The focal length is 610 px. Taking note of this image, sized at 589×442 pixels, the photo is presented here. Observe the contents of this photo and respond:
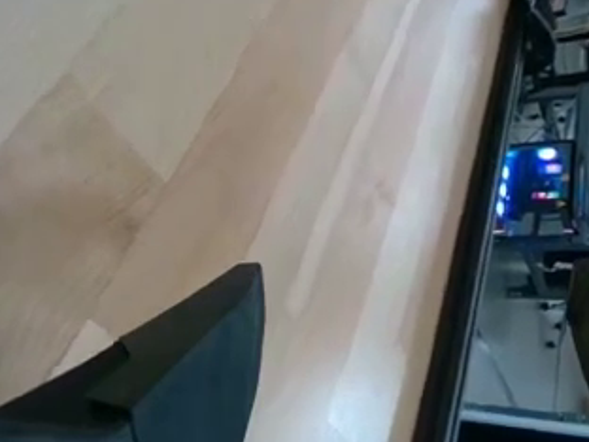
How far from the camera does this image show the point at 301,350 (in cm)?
28.3

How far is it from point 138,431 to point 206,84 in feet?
0.599

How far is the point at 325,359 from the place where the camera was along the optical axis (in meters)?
0.300

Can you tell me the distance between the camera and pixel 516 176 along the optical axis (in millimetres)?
3164

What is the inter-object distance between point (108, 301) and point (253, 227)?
7.6cm

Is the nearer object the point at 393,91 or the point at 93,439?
the point at 93,439

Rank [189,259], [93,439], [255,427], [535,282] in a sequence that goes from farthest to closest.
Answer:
1. [535,282]
2. [255,427]
3. [189,259]
4. [93,439]

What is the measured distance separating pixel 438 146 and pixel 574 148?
2903 mm

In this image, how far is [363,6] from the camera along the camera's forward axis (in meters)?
0.339

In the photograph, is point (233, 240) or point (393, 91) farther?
point (393, 91)

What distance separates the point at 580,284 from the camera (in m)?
0.100

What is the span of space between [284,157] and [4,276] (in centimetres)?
13.5

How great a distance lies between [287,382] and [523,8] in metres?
0.494

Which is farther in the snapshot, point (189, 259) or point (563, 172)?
point (563, 172)

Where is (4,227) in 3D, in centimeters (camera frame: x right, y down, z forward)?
(-7.4, 0.1, 16.5)

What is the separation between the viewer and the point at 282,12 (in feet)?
0.891

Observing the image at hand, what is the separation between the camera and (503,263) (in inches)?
130.00

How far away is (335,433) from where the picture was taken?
1.015 ft

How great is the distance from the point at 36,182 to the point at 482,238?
1.119ft

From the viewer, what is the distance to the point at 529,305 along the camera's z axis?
143.65 inches

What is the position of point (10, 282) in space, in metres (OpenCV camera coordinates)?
(-0.073, 0.016, 0.167)

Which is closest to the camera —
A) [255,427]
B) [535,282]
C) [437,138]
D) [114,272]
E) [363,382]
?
[114,272]

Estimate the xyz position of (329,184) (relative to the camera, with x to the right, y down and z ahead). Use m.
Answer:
(0.018, -0.018, 0.305)
